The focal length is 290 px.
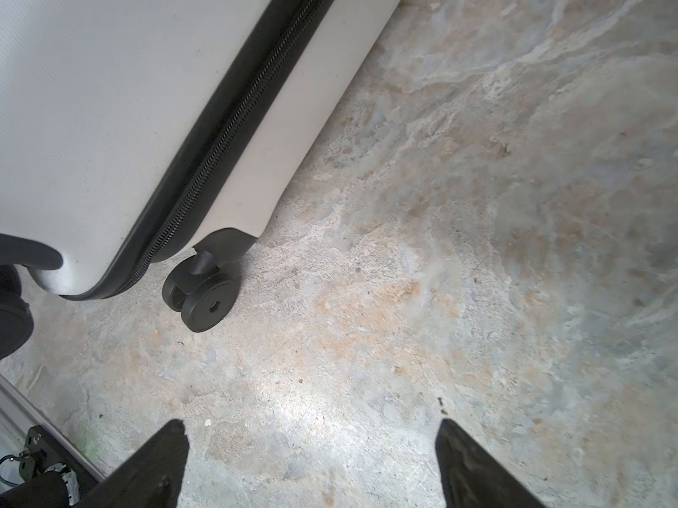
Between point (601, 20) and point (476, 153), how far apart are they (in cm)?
10.4

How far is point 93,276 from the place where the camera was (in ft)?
0.47

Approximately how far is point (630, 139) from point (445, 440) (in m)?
0.23

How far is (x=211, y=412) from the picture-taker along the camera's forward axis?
276 mm

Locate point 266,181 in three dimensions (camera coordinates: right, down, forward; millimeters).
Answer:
(-59, -52, 222)

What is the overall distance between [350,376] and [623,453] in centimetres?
17.7

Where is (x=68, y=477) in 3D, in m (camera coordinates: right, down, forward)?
(-0.341, 0.262, 0.302)

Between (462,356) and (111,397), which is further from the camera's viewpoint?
(111,397)

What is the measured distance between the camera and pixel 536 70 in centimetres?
23.4

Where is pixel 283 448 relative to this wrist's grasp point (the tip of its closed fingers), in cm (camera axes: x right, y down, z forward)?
(-4.0, 11.4, 16.2)

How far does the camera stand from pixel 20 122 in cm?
9.6

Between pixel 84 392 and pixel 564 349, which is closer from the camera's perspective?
pixel 564 349

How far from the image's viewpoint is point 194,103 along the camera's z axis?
14.0 centimetres

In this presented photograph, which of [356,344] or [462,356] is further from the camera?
[356,344]

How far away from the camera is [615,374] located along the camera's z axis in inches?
7.97

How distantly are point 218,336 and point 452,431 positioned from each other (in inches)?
10.12

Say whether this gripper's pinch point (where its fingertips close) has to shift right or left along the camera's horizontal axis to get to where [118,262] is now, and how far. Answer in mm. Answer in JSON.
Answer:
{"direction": "left", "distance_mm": 113}

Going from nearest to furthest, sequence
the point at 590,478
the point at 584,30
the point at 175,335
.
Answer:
the point at 590,478 < the point at 584,30 < the point at 175,335

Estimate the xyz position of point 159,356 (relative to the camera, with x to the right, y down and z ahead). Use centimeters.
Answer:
(-20.8, 11.1, 30.1)

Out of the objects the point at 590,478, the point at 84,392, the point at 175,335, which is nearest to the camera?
the point at 590,478

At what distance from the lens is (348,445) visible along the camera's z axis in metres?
0.24

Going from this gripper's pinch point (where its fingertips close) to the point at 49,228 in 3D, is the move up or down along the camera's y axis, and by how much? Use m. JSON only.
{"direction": "up", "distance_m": 0.068}

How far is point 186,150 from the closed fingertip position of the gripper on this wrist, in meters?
0.14

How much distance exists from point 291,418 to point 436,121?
270 millimetres

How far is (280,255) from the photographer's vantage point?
273 millimetres

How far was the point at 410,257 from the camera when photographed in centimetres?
24.2

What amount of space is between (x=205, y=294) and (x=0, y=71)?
0.586 ft
